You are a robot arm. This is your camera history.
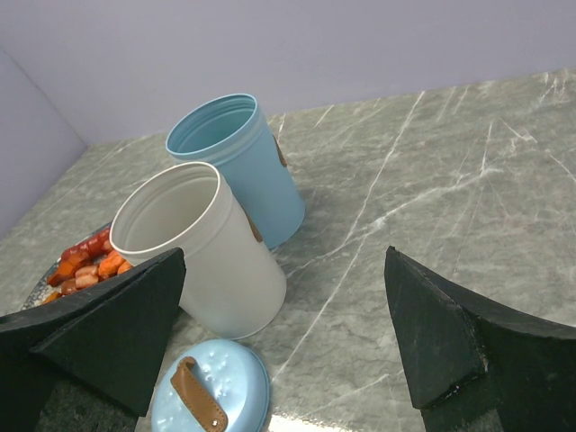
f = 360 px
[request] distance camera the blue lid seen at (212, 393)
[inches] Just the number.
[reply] 12.0
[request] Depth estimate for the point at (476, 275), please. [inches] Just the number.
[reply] 12.8
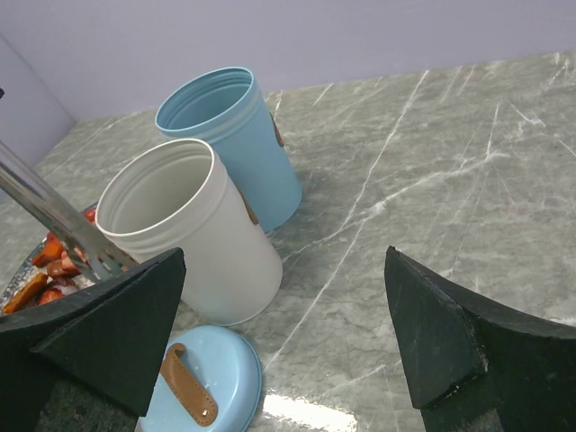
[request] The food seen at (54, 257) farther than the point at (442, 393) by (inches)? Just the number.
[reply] 14.9
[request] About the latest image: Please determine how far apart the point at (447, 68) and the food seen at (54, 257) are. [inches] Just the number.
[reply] 24.1
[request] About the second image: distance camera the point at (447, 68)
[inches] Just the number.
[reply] 20.4
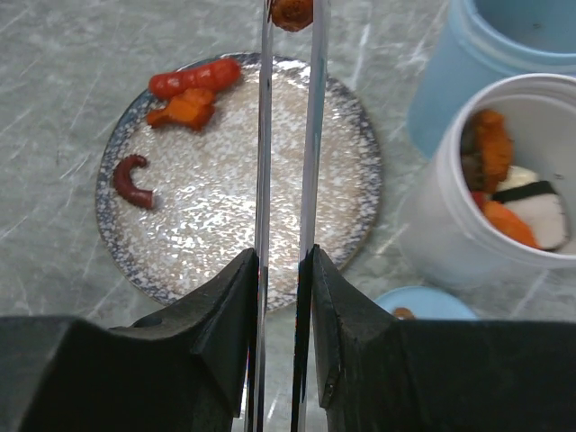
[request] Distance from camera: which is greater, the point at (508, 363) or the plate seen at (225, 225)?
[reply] plate seen at (225, 225)
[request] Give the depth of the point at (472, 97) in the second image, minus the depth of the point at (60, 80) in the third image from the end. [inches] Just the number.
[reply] -11.9
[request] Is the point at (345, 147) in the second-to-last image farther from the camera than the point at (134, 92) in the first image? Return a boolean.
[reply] false
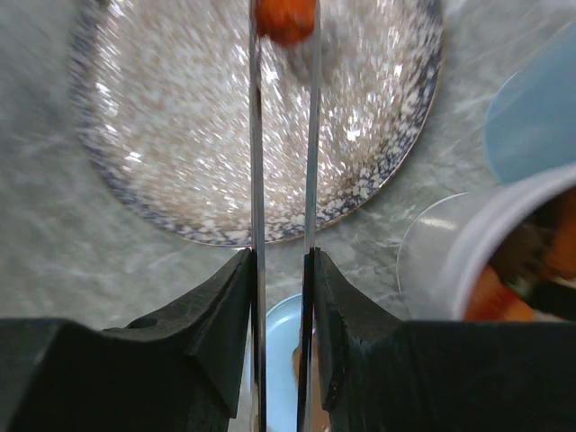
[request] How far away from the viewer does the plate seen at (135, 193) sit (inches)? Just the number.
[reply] 10.5
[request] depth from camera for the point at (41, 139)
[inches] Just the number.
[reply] 12.0
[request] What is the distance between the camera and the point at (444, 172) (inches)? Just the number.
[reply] 9.6
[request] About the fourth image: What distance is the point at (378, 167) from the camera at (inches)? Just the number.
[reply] 9.2
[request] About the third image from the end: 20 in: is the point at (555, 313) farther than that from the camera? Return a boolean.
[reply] false
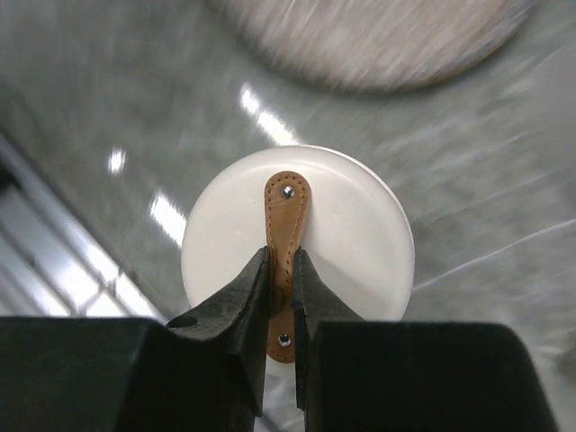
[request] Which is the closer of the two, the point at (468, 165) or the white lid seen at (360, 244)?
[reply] white lid seen at (360, 244)
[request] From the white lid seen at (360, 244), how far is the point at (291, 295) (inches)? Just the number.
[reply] 1.4
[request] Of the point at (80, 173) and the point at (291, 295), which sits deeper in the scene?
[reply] point at (80, 173)
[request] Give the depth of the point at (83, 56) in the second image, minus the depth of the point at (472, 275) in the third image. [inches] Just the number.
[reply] 17.5
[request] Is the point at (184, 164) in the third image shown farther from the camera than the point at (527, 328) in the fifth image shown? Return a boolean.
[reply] true
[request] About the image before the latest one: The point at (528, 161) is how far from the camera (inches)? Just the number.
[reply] 8.3
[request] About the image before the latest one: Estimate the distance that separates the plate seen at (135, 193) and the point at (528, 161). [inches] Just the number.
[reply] 10.5
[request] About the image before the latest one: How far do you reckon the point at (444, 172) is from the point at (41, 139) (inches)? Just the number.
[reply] 13.0
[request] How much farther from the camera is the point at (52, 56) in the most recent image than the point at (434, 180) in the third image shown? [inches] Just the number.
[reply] 2.5
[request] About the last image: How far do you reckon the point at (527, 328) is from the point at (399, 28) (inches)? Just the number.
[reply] 9.6
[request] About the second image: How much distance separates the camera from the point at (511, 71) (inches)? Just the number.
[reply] 18.4
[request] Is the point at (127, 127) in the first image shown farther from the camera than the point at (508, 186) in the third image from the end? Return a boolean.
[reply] true
